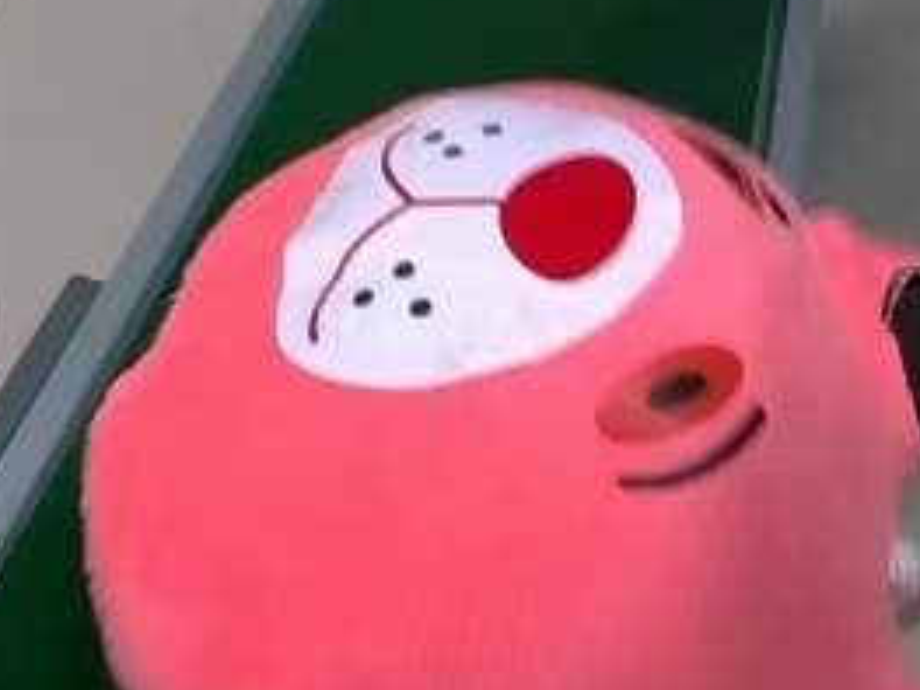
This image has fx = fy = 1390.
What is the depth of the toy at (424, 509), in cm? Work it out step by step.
Real size: about 8.3 cm
Endpoints: (86, 489), (896, 537)
Apparent size = sqrt((896 - 86)^2 + (537 - 489)^2) = 811 px
Distance = focal length * real size / apparent size = 1390 * 8.3 / 811 = 14.2 cm
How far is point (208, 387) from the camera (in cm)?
15.5
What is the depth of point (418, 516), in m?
0.134
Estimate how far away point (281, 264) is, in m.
0.165
